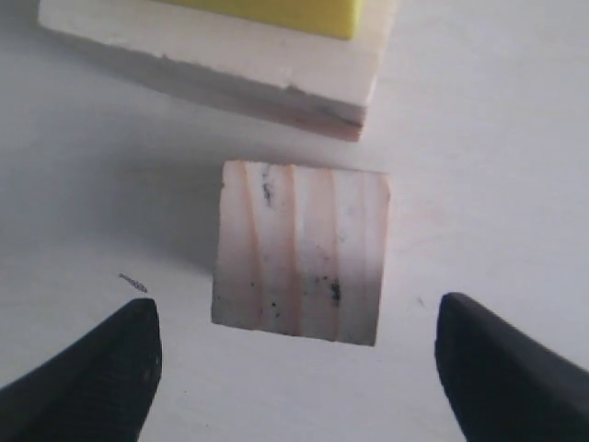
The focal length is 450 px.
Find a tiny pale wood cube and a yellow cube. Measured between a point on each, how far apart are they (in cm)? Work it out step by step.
Tiny pale wood cube: at (299, 272), depth ≈ 13.2 cm
Yellow cube: at (326, 17), depth ≈ 8.8 cm
Gap across the image ≈ 5.6 cm
Depth gap = 13.2 - 8.8 = 4.4 cm
Straight-line distance = √(gap across the image² + depth gap²) = √(5.6² + 4.4²) = 7.1 cm
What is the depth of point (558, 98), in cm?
16.8
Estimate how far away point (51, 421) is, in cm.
7.0
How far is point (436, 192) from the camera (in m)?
0.17
